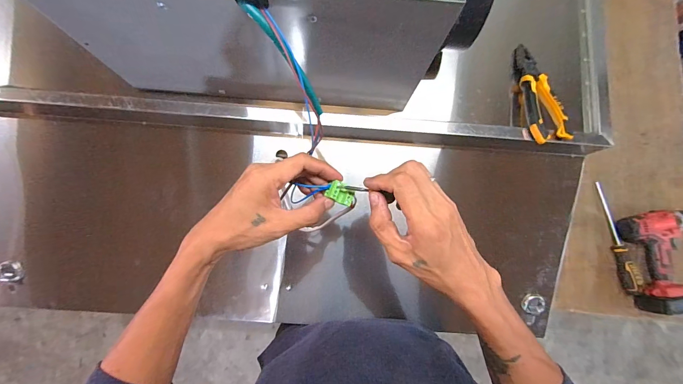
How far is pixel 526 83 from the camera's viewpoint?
0.474 metres

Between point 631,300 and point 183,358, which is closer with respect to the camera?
point 631,300

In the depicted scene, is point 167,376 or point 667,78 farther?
point 667,78

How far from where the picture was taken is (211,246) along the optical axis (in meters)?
0.305

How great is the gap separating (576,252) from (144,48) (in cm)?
88.7

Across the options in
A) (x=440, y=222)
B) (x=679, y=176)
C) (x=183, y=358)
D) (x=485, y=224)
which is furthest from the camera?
(x=183, y=358)

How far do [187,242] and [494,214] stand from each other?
49.4 cm

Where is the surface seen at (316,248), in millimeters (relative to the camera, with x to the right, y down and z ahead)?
(-59, 133, 736)

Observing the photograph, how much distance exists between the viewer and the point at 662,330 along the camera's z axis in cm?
138.2

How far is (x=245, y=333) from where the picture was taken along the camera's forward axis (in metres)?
1.341

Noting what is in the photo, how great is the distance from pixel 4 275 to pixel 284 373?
19.84 inches

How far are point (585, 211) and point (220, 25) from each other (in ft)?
2.694

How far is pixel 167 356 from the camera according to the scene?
317mm

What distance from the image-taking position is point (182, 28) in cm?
32.3

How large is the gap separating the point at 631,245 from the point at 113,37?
3.248 feet

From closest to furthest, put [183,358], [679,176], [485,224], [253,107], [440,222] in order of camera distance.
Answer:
1. [440,222]
2. [253,107]
3. [485,224]
4. [679,176]
5. [183,358]

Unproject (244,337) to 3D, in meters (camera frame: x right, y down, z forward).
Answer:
(-0.415, 0.624, 1.335)

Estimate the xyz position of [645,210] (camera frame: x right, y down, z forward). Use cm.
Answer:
(68.9, 4.1, 70.8)

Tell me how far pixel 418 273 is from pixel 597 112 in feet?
1.347

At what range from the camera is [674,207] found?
0.717 m

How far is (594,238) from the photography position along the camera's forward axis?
711 mm

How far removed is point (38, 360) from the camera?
4.277 feet

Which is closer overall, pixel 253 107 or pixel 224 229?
pixel 224 229
